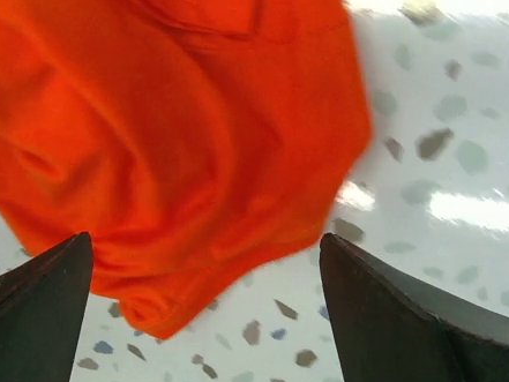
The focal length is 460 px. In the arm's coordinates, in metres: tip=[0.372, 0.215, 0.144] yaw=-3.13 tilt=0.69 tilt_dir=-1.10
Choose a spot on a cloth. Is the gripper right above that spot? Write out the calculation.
Cloth: pixel (155, 90)
Where the gripper would land: (280, 168)
Gap right in the image ~ -0.061 m
Gap up in the image ~ 0.044 m
Image right, in the arm's axes = (cos(yaw), sin(yaw)) = (cos(-3.13), sin(-3.13)) = (-1.000, -0.012)
Image up, in the arm's axes = (-sin(yaw), cos(yaw)) = (0.012, -1.000)
Move = gap right * image right + gap up * image up = -0.061 * (-1.000, -0.012) + 0.044 * (0.012, -1.000) = (0.062, -0.043) m
New position = tip + move = (0.372, 0.215) + (0.062, -0.043) = (0.434, 0.172) m
Length of the move = sqrt(0.062**2 + (-0.043)**2) = 0.075 m
Lined up (within 0.02 m)? 0.075 >= 0.02, so no
